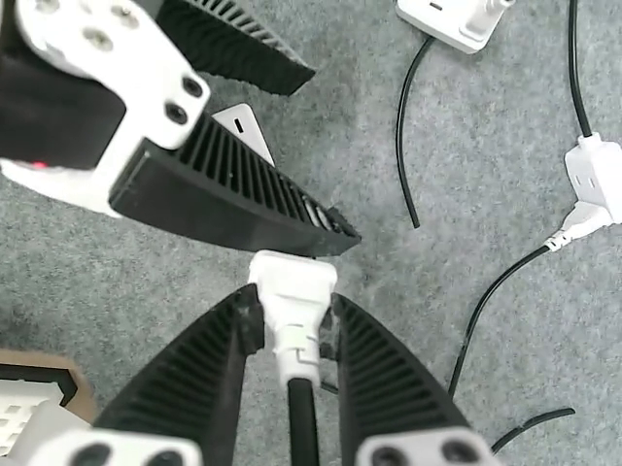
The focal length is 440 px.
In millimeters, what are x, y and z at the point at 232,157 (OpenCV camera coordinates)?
(-22, -19, 108)

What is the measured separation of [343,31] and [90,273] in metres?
0.181

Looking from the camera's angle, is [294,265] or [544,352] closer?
[294,265]

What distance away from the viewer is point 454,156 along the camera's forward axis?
263 millimetres

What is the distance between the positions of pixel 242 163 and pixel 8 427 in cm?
20.3

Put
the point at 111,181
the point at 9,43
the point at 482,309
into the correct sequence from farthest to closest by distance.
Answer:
the point at 482,309
the point at 111,181
the point at 9,43

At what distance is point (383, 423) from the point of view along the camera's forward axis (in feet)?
0.268

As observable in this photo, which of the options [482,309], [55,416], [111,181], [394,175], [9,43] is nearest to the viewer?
[9,43]

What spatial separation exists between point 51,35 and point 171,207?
39 mm

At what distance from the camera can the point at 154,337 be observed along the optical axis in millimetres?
240

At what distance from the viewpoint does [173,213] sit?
0.334 feet

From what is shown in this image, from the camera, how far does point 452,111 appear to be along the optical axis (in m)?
0.256

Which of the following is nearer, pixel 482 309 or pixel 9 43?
pixel 9 43

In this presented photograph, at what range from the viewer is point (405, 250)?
267 mm

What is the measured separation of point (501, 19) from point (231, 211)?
228 mm

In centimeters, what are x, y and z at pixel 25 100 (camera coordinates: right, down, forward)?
(-5.5, -2.5, 8.1)

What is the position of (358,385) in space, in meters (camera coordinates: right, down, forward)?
(0.008, 0.032, 0.092)

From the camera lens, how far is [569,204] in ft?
0.956

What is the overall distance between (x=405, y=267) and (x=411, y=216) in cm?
3.3

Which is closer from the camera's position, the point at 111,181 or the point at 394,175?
the point at 111,181

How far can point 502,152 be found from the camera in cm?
27.1

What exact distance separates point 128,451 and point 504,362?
0.291 m

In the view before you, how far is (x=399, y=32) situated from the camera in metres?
0.238
